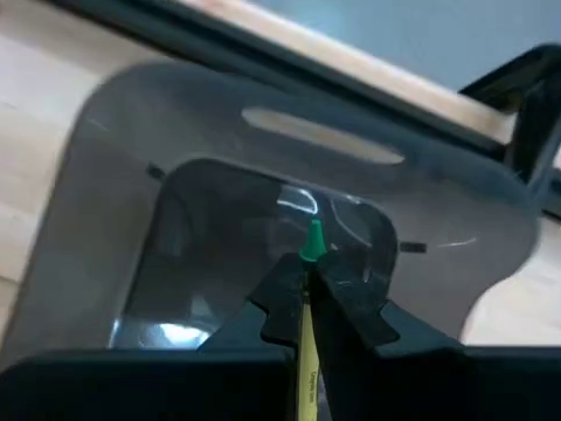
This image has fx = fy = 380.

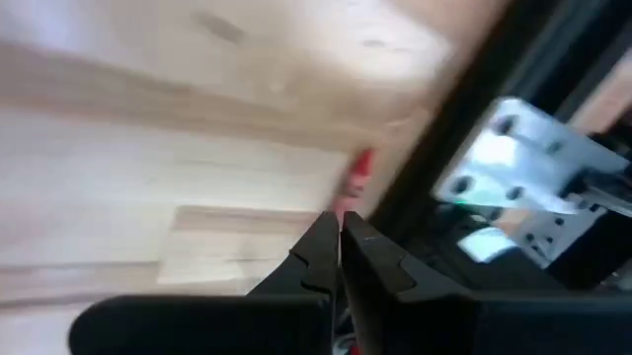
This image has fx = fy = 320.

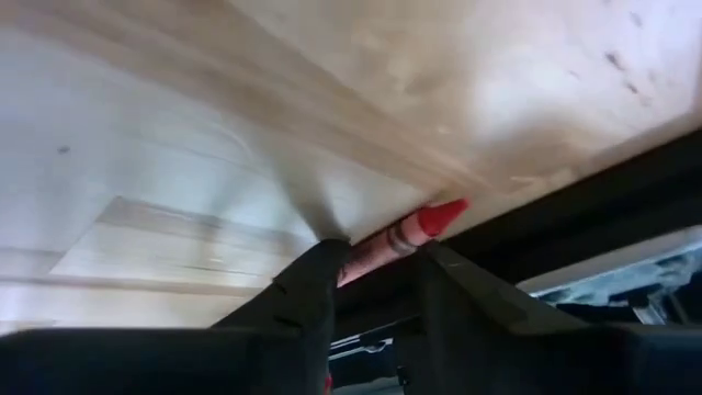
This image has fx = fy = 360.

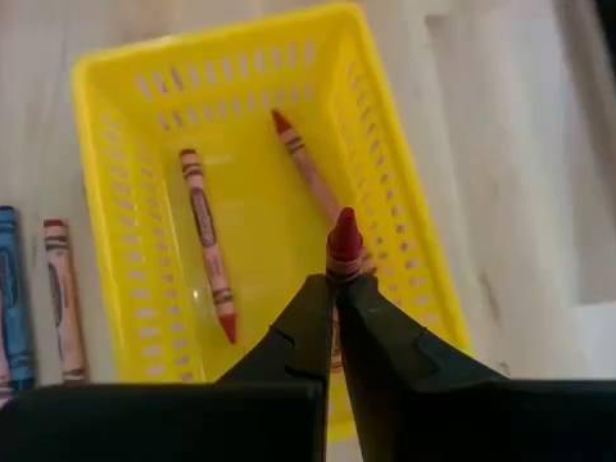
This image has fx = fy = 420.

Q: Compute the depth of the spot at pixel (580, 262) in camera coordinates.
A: 20.4 centimetres.
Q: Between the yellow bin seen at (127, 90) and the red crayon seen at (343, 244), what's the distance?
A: 12.4 centimetres.
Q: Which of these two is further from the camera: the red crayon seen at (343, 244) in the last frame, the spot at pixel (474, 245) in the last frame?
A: The spot at pixel (474, 245) in the last frame.
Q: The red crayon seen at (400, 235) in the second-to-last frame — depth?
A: 9.4 centimetres.
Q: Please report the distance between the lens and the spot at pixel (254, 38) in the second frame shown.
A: 9.4 centimetres.
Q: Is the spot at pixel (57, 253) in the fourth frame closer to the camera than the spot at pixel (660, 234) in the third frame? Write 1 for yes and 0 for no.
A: 0
